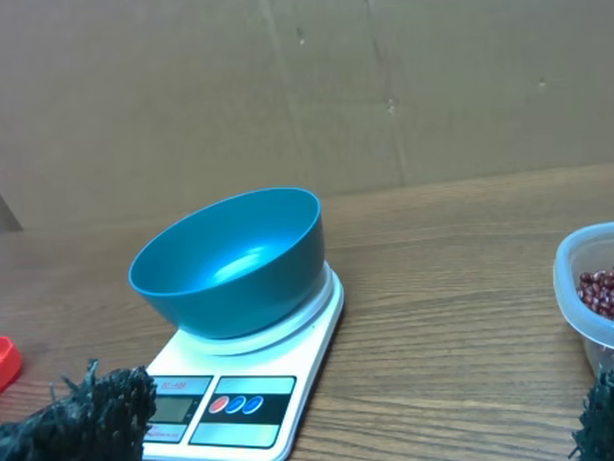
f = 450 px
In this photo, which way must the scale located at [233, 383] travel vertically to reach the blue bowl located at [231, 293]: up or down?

up

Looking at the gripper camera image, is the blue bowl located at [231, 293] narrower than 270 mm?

yes

